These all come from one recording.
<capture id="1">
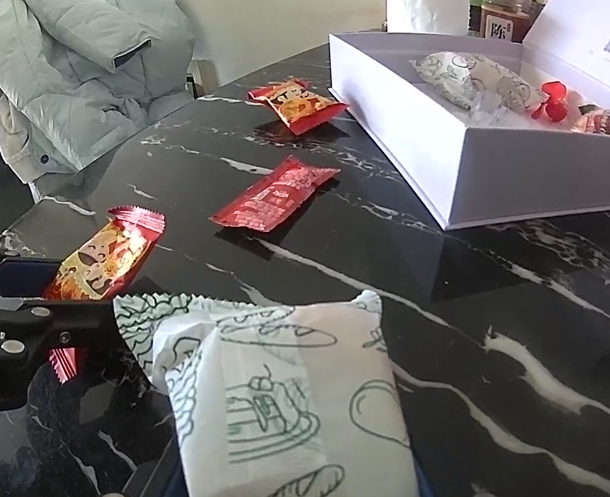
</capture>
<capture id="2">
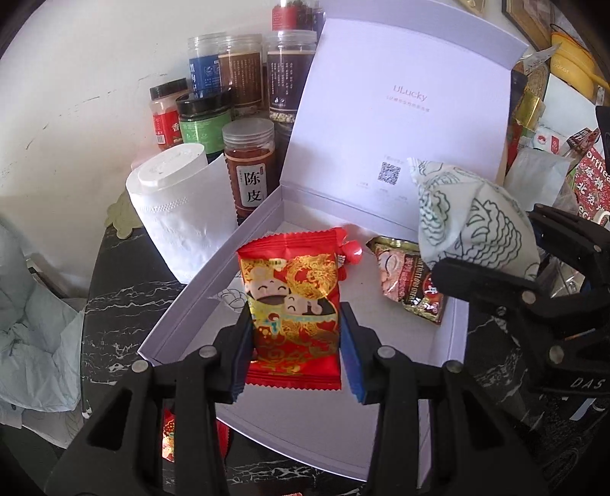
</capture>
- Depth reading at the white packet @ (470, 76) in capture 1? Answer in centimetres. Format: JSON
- {"estimate_cm": 28.9}
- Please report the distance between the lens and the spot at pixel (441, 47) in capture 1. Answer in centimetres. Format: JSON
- {"estimate_cm": 34.2}
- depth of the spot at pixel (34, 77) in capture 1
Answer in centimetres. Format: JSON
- {"estimate_cm": 55.1}
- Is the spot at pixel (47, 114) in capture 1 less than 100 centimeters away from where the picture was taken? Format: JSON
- {"estimate": true}
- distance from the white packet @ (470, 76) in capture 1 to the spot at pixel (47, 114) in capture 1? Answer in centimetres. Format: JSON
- {"estimate_cm": 67.5}
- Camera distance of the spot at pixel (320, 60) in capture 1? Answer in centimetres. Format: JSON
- {"estimate_cm": 45.9}
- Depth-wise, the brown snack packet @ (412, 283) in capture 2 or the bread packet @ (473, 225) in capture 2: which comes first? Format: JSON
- {"estimate": "bread packet"}
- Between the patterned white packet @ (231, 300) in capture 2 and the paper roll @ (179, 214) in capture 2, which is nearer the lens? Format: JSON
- {"estimate": "paper roll"}
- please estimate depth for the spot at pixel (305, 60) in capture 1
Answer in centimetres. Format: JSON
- {"estimate_cm": 46.5}
